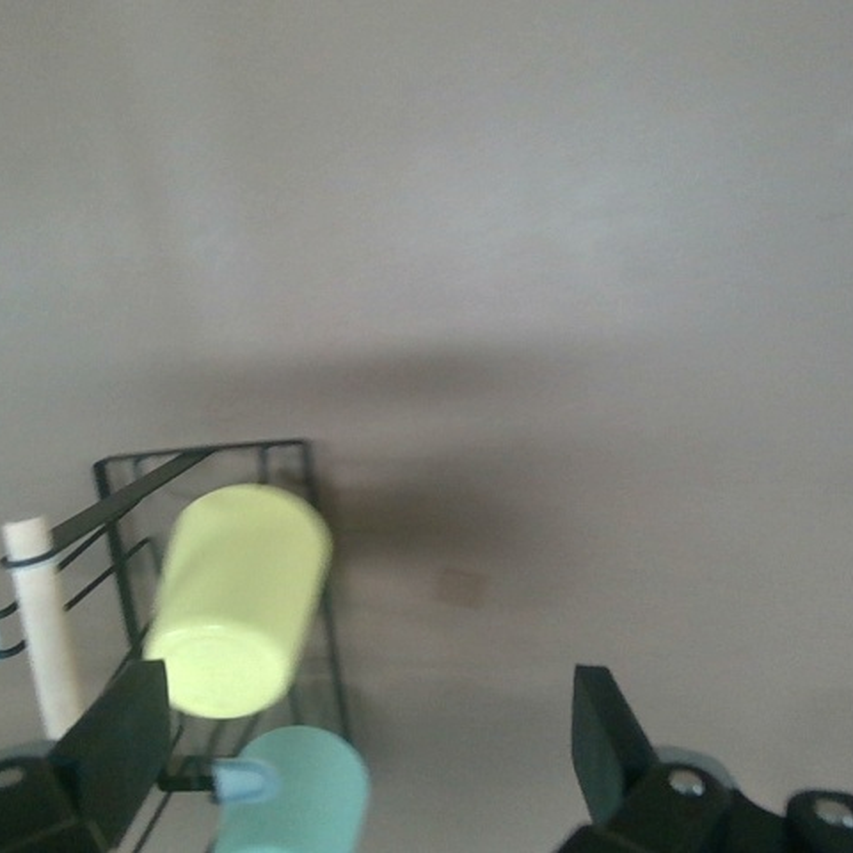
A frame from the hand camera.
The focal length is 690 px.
The yellow cup — left of the gripper or not?
a: No
b: Yes
b
Give the along-axis distance from the fingertip plane to the yellow cup.
a: 7 centimetres
b: 13 centimetres
b
